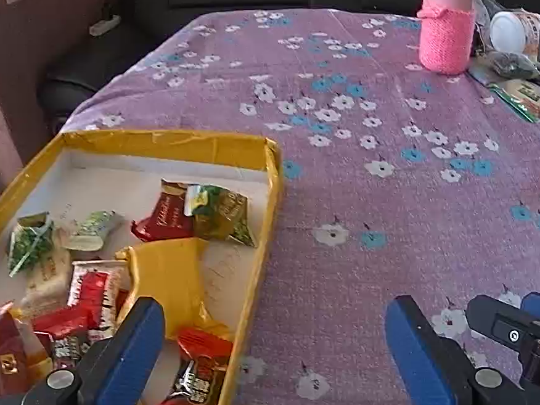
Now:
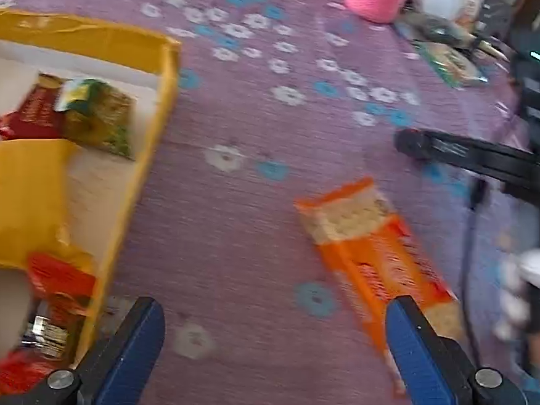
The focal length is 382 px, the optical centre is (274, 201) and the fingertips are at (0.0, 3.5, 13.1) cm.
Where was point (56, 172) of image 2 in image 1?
[193, 264]
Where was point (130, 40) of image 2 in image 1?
[235, 144]
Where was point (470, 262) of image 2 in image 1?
out of view
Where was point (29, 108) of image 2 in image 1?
[161, 214]
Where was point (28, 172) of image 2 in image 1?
[168, 266]
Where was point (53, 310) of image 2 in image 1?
[199, 368]
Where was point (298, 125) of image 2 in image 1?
[390, 194]
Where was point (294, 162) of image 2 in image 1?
[390, 228]
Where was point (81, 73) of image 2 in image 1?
[196, 176]
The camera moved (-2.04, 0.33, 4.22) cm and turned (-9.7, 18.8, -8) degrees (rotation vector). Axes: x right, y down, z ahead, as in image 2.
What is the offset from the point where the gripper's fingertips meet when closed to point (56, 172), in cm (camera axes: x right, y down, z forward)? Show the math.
Match in image 1: (193, 264)
Lens distortion: too large to triangulate
Estimated depth ≈ 15.9 cm
Right of the camera ≈ -10.3 cm
Down from the camera ≈ -1.4 cm
From the fingertips = (right, down, depth) − fingertips = (-10.3, -1.4, 15.9) − (0.0, 3.5, 13.1) = (-10.3, -4.9, 2.8) cm
Would closing now pinch that exact spot? no
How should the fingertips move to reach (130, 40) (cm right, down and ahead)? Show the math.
Match in image 1: (235, 144)
Lens distortion: too large to triangulate
Estimated depth ≈ 23.4 cm
Right of the camera ≈ -10.0 cm
Down from the camera ≈ -11.2 cm
From the fingertips = (right, down, depth) − fingertips = (-10.0, -11.2, 23.4) − (0.0, 3.5, 13.1) = (-10.0, -14.7, 10.3) cm
Would closing now pinch that exact spot? no
